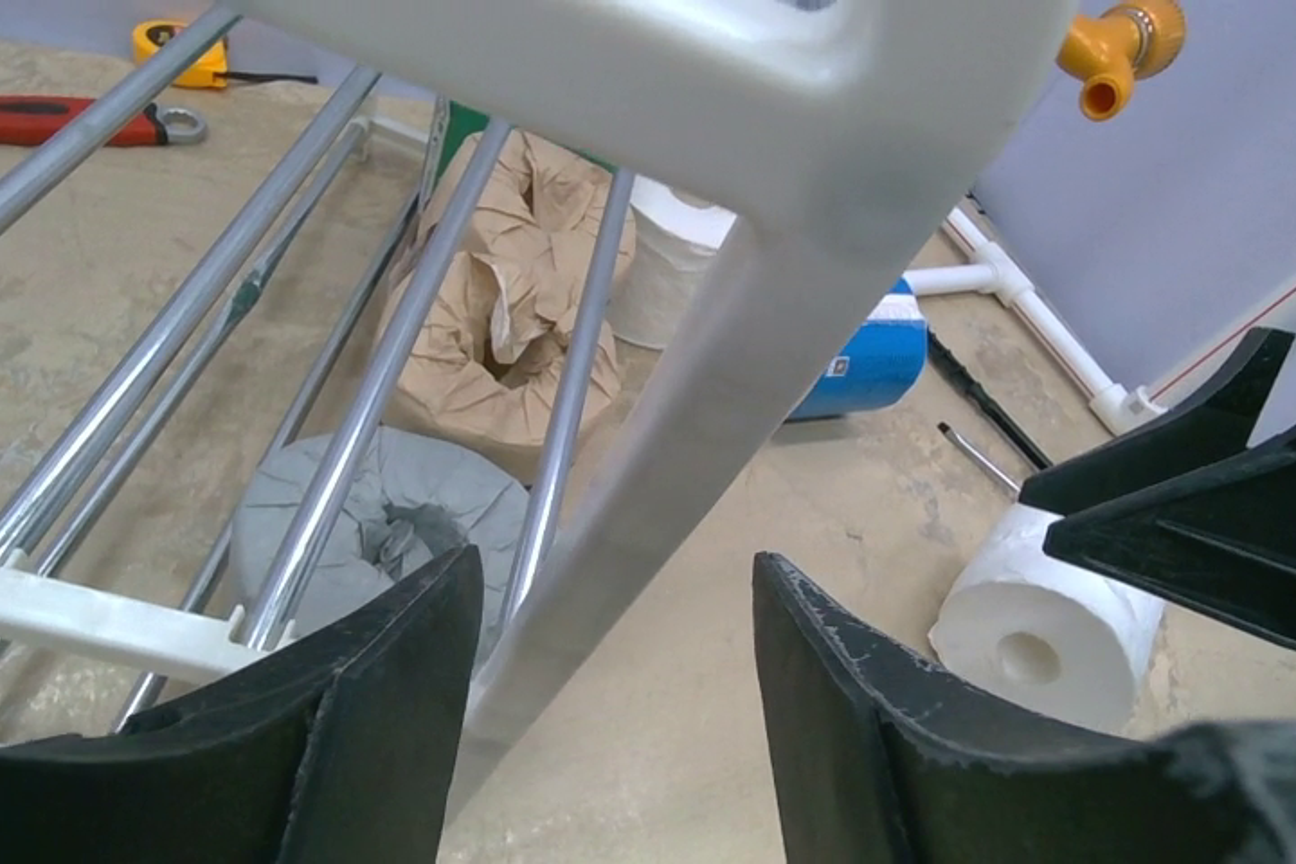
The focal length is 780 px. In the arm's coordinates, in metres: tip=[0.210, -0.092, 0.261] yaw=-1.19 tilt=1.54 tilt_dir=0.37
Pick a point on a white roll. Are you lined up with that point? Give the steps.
White roll: at (1044, 630)
Going straight down, the gripper lands at: (424, 850)
Offset right in the image ~ 0.310 m
Offset up in the image ~ 0.119 m
Image right, in the arm's axes = (cos(yaw), sin(yaw)) = (cos(-1.19), sin(-1.19)) = (0.372, -0.928)
Image up, in the arm's axes = (-sin(yaw), cos(yaw)) = (0.928, 0.372)
Move = offset right * image right + offset up * image up = 0.310 * (0.372, -0.928) + 0.119 * (0.928, 0.372) = (0.226, -0.243) m
New position = tip + move = (0.210, -0.092) + (0.226, -0.243) = (0.436, -0.335) m
Distance to move = sqrt(0.226**2 + (-0.243)**2) = 0.332 m
Lined up (within 0.02 m)? 0.332 >= 0.02, so no
